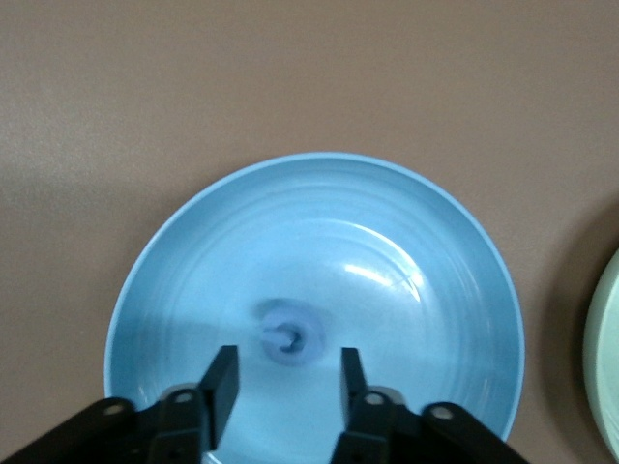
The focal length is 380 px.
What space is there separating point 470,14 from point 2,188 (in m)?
0.256

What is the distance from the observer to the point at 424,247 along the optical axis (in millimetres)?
192

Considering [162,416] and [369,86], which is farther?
[369,86]

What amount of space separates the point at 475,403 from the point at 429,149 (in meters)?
0.136

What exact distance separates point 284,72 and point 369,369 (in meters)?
0.161

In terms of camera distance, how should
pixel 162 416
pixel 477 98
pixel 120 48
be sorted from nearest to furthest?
pixel 162 416 < pixel 120 48 < pixel 477 98

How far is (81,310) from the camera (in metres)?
0.182

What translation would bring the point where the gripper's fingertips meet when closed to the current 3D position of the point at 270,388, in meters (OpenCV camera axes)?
(-0.011, 0.015, 0.026)

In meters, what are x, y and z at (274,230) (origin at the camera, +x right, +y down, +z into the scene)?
(-0.019, -0.003, 0.187)

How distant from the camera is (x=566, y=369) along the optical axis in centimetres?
22.0

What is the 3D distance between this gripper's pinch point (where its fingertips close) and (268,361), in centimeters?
2.9

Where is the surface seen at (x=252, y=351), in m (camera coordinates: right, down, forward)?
(-0.030, 0.058, 0.189)

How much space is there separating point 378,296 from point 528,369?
105 mm

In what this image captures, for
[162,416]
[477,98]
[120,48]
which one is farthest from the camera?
[477,98]

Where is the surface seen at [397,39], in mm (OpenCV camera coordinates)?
(46, -106, 201)

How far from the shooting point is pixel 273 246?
18.8 cm

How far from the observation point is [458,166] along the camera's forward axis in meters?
0.207

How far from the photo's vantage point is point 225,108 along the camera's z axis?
0.620ft

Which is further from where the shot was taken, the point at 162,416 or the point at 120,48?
the point at 120,48

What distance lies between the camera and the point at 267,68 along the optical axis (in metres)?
0.191

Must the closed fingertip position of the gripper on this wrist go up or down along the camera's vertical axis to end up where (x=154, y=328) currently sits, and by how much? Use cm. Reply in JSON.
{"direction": "up", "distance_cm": 1.9}

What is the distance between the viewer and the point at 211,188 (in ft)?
0.526

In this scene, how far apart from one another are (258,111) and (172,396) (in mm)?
137

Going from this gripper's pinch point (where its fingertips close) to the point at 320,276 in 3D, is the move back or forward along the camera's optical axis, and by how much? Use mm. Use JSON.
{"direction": "forward", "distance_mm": 28}

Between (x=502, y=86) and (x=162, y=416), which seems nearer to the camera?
(x=162, y=416)

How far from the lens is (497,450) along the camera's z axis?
0.306ft

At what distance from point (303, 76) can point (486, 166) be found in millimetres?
113
